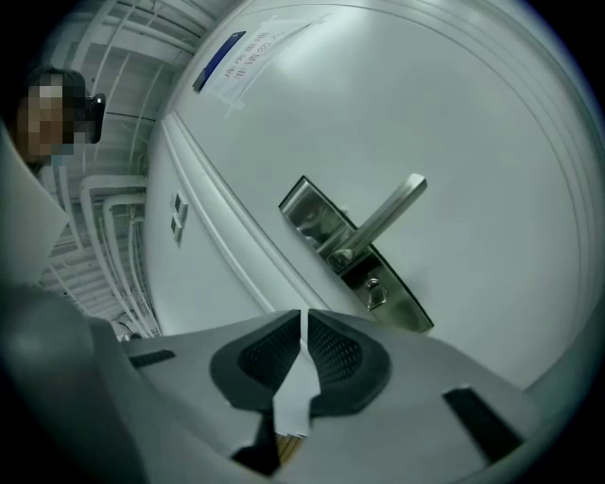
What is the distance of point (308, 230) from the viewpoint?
226mm

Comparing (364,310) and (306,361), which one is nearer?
(364,310)

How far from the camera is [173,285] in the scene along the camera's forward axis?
655mm

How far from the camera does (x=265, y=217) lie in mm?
267

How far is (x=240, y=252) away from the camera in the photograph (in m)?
0.291

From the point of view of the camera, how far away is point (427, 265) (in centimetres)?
16.6

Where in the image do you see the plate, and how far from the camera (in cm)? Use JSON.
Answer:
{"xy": [312, 215], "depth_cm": 21.9}

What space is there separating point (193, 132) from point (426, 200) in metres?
0.644

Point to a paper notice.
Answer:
(255,46)

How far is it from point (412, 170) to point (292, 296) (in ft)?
0.945

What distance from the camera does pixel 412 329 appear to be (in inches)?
7.19

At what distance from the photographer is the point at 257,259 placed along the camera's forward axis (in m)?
0.282

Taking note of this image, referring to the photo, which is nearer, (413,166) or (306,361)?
(413,166)

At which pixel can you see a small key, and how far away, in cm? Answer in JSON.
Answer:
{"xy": [374, 295], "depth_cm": 19.9}

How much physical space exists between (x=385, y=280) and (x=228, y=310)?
44.8 cm

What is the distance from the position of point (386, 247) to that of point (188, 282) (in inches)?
28.18

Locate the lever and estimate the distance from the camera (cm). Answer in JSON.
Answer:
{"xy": [388, 215], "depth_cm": 12.6}

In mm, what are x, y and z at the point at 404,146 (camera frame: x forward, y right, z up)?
(153, 140, 131)

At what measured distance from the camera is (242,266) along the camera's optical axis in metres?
0.290

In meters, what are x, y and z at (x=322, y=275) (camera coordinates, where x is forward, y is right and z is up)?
(0.240, 0.034, -0.061)

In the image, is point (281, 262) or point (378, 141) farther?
point (281, 262)
